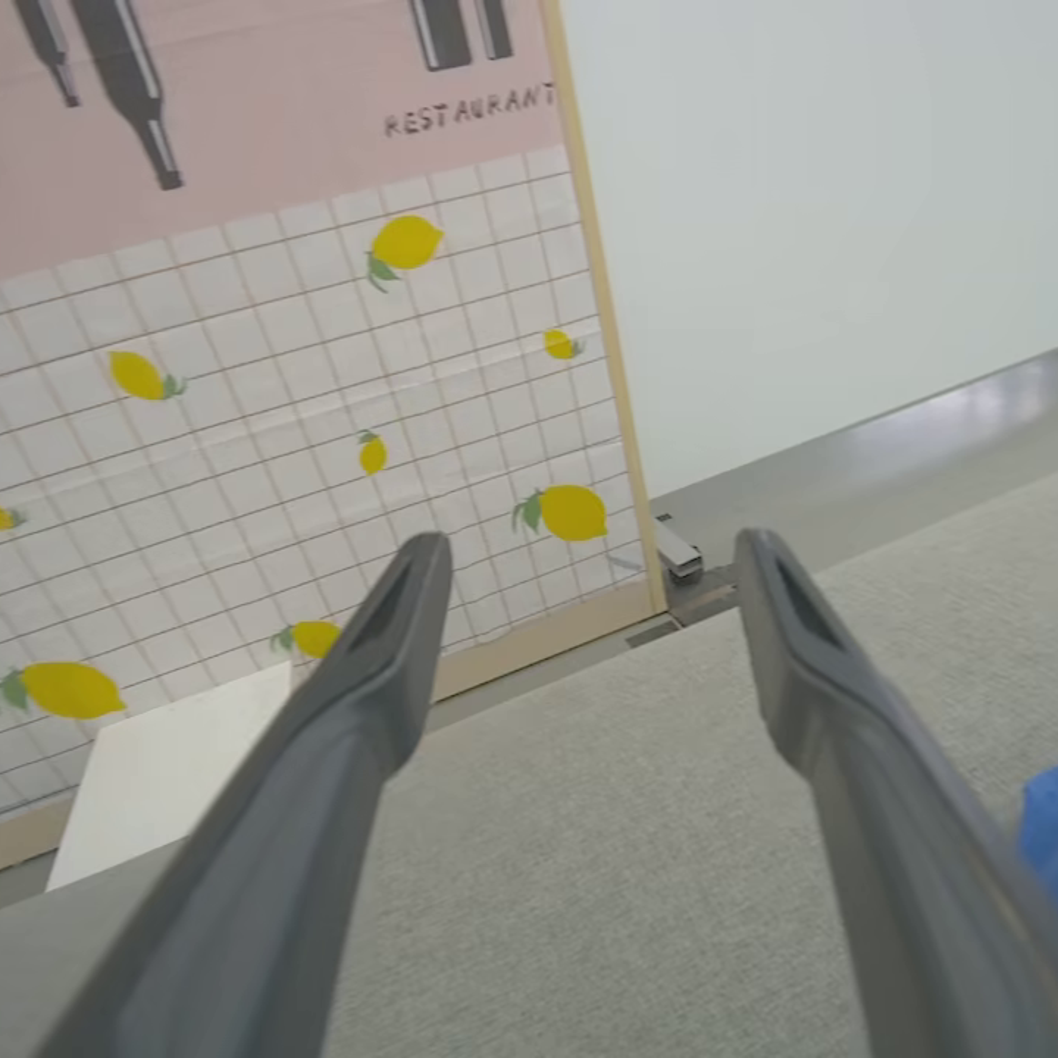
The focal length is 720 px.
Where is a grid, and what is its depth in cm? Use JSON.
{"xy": [216, 531], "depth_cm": 76.4}
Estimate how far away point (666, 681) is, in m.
0.381
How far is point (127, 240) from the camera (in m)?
0.641
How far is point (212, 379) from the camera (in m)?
0.707
